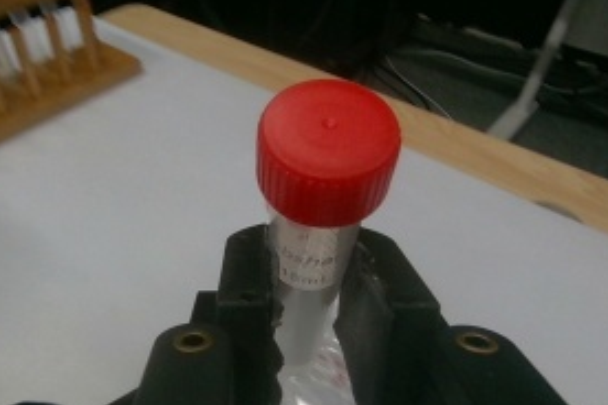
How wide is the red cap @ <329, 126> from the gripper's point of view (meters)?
0.018
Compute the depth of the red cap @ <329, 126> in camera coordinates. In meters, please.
0.063
